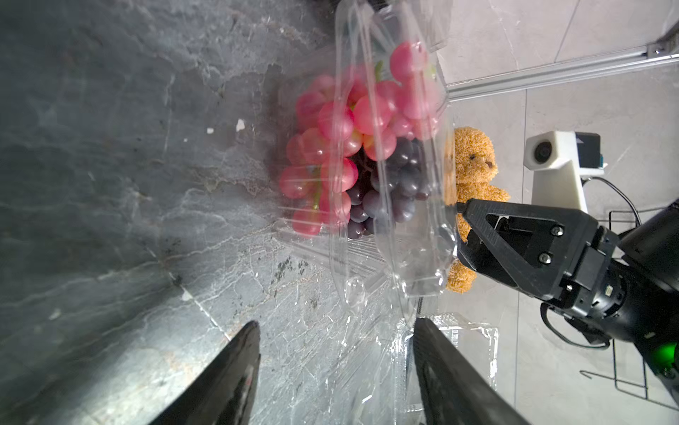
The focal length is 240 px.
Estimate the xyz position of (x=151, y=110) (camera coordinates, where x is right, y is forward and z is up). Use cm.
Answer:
(-7.0, 8.9, 3.2)

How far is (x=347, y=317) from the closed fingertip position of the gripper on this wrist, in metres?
0.134

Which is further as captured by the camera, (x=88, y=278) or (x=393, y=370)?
(x=393, y=370)

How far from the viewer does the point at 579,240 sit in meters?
0.174

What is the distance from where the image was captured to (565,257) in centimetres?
17.4

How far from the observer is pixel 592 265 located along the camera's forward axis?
173 millimetres

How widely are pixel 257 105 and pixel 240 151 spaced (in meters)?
0.026

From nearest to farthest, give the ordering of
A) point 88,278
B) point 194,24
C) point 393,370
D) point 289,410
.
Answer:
point 88,278 → point 194,24 → point 289,410 → point 393,370

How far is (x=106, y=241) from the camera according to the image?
0.080 metres

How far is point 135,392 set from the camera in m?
0.088

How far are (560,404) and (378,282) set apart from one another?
643mm

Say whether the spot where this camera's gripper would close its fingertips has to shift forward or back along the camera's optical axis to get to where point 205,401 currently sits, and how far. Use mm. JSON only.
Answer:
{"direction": "back", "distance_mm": 37}

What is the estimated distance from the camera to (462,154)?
17.91 inches

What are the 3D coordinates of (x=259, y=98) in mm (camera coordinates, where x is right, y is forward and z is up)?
(-43, 129, 53)

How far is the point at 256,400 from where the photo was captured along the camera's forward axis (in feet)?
0.445

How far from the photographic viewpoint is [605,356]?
1.692 feet

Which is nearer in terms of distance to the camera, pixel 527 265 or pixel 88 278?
pixel 88 278

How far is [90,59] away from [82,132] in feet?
0.073

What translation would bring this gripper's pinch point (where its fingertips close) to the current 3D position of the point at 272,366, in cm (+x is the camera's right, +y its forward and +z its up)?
(-4.0, 5.0, -4.3)

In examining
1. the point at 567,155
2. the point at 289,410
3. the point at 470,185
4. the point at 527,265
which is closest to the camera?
the point at 289,410

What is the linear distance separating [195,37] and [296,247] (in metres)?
0.114

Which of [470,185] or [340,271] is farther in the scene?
[470,185]

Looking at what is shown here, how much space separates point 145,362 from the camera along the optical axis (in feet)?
0.296

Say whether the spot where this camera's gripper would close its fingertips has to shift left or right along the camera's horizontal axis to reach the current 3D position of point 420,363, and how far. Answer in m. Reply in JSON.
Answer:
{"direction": "right", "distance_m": 0.031}

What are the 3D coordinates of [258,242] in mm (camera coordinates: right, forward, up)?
(-44, 133, -20)

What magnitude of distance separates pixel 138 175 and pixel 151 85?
0.105 ft

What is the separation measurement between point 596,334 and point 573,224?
0.122m
